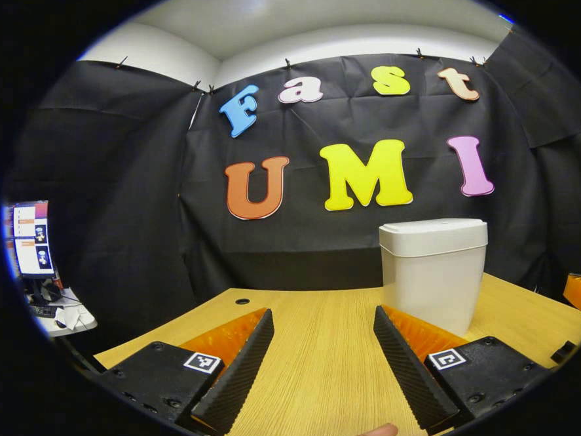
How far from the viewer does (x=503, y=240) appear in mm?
503

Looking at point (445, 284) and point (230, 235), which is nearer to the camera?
point (445, 284)

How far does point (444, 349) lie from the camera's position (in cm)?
6.5

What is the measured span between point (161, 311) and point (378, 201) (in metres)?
1.066

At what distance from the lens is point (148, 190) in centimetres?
76.4

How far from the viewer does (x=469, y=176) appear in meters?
0.597

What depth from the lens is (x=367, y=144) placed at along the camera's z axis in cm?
75.9

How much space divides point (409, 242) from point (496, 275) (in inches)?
28.40

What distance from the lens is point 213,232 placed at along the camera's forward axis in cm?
87.0

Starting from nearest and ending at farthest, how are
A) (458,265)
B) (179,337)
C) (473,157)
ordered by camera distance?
(458,265) → (179,337) → (473,157)

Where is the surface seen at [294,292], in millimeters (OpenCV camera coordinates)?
(7, 316, 739)

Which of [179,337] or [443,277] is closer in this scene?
[443,277]

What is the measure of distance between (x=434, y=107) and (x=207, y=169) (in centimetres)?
111.2

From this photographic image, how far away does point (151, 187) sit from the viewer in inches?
30.70

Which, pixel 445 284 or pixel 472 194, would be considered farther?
pixel 472 194

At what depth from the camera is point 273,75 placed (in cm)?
92.9

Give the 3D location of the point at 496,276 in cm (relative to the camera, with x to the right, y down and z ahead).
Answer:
(82.4, 27.1, 50.6)

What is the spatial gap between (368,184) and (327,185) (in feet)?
0.518

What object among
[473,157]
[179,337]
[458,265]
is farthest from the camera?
[473,157]

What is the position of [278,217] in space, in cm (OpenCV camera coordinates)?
(-4.7, -0.3, 83.1)

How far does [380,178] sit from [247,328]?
0.766 meters

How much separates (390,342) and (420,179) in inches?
31.00

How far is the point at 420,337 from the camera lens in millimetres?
84
